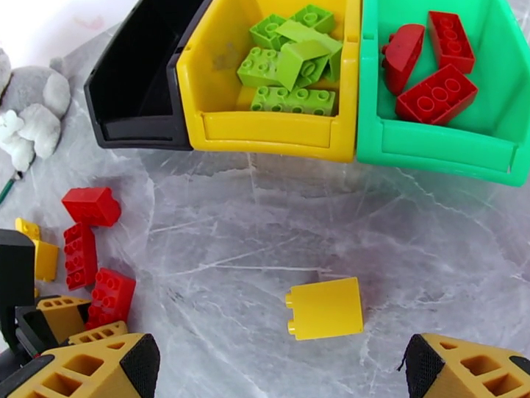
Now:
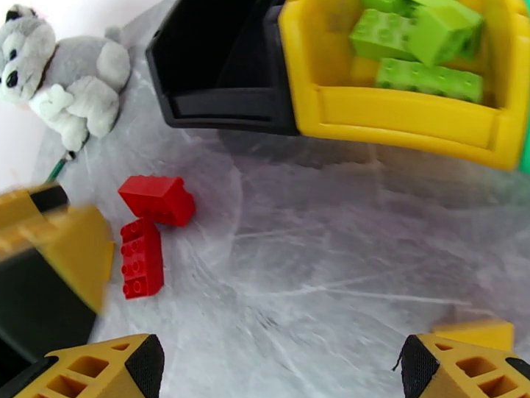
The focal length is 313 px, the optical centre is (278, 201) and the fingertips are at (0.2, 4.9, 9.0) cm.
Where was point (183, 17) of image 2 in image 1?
[113, 58]
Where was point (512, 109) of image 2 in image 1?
[340, 115]
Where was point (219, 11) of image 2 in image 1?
[142, 51]
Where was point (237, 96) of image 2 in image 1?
[149, 122]
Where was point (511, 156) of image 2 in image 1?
[348, 150]
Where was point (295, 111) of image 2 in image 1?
[188, 132]
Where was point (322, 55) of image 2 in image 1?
[208, 89]
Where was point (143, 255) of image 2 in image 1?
[81, 251]
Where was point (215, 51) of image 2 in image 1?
[137, 85]
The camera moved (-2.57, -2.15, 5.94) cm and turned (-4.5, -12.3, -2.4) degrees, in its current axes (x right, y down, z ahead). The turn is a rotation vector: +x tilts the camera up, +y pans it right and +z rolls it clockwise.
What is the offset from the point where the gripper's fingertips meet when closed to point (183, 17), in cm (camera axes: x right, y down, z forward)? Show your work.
Match in image 1: (113, 58)
Lens distortion: too large to triangulate
Estimated depth ≈ 20.5 cm
Right of the camera ≈ -7.6 cm
Down from the camera ≈ -14.6 cm
From the fingertips = (right, down, depth) - fingertips = (-7.6, -14.6, 20.5) - (0.2, 4.9, 9.0) = (-7.8, -19.5, 11.5) cm
Between the fingers? no
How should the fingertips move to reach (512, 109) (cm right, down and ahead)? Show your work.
Match in image 1: (340, 115)
Lens distortion: too large to triangulate
Estimated depth ≈ 9.9 cm
Right of the camera ≈ 10.1 cm
Down from the camera ≈ -4.0 cm
From the fingertips = (right, down, depth) - fingertips = (10.1, -4.0, 9.9) - (0.2, 4.9, 9.0) = (9.9, -8.9, 0.9) cm
Between the fingers? no
